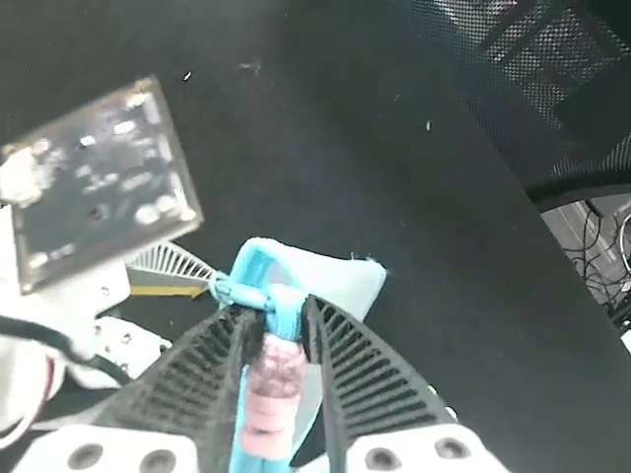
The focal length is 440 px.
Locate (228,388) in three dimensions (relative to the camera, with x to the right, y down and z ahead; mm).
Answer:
(-20, 31, 90)

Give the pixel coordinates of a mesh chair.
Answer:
(532, 69)

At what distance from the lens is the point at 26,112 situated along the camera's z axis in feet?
0.913

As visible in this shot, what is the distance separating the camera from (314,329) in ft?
0.382

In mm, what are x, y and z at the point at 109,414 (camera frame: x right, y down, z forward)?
(-39, 32, 79)

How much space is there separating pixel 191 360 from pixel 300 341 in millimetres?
37

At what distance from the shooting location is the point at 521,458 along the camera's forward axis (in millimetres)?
364

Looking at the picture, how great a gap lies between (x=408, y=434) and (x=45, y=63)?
12.72 inches

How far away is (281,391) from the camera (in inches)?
5.02

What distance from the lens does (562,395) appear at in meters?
0.391

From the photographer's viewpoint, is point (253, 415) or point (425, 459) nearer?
point (425, 459)

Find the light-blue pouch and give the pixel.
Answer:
[340,284]

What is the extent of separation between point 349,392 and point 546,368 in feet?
1.205

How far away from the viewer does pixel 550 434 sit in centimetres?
37.8

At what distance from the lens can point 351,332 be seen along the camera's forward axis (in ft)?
0.357

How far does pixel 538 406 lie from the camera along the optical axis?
15.05 inches

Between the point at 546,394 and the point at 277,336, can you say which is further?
the point at 546,394

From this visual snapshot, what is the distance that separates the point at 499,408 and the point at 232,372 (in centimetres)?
34.0

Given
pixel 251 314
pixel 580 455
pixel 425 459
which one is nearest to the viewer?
pixel 425 459
